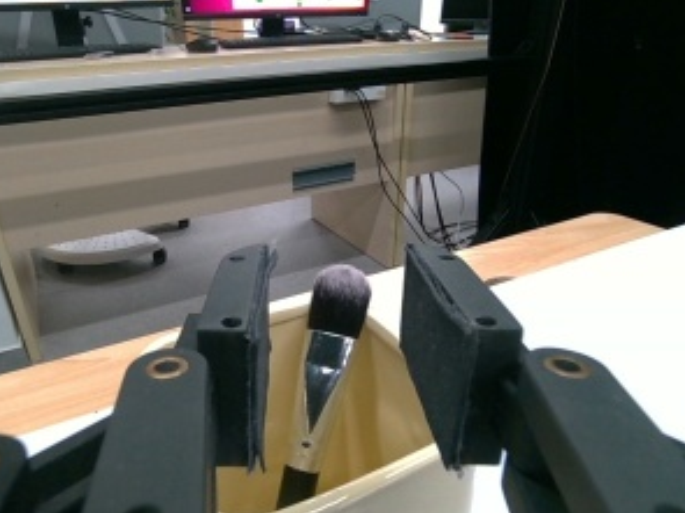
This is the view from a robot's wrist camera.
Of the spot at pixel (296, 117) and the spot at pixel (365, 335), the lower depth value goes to the spot at pixel (365, 335).
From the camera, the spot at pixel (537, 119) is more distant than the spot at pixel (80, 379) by 1.087 m.
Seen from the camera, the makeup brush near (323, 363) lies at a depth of 0.167 m.
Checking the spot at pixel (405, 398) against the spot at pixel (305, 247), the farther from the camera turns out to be the spot at pixel (305, 247).
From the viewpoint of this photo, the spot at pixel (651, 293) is 0.412 m away.
